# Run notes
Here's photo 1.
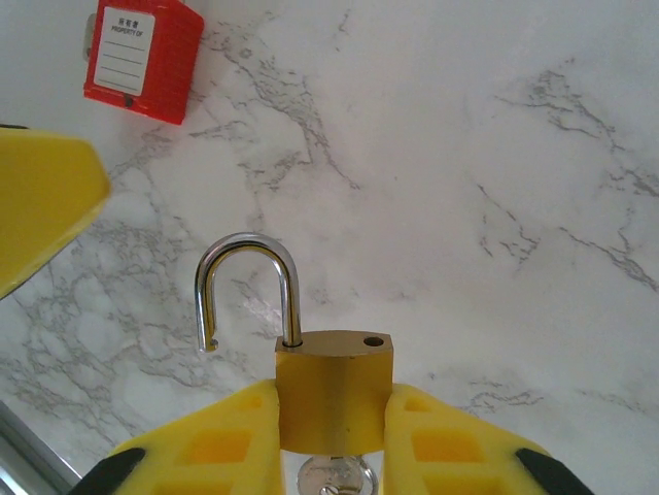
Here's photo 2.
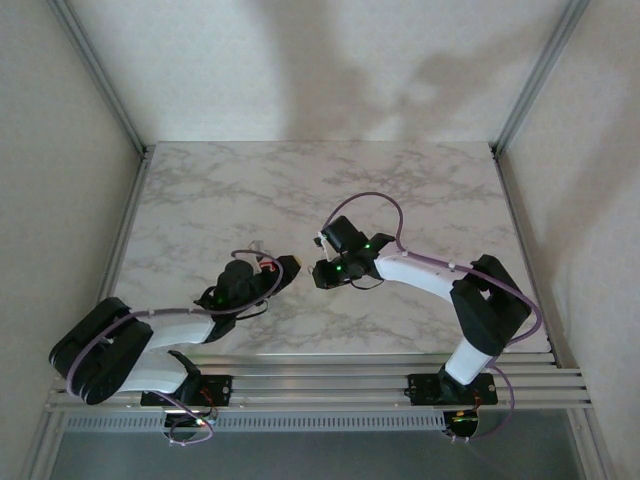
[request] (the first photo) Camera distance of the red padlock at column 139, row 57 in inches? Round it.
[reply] 6 inches
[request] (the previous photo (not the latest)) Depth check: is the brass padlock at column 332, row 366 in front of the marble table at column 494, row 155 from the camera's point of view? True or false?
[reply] true
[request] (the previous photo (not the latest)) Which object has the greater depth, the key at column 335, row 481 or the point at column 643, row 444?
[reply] the point at column 643, row 444
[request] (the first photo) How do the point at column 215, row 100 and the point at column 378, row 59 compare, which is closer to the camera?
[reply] the point at column 378, row 59
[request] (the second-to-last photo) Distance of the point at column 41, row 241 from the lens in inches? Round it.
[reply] 4 inches
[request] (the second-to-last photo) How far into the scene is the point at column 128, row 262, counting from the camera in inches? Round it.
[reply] 8 inches
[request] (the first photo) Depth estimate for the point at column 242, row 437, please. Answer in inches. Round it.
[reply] 3 inches
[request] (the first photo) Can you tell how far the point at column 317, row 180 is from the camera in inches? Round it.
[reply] 6 inches
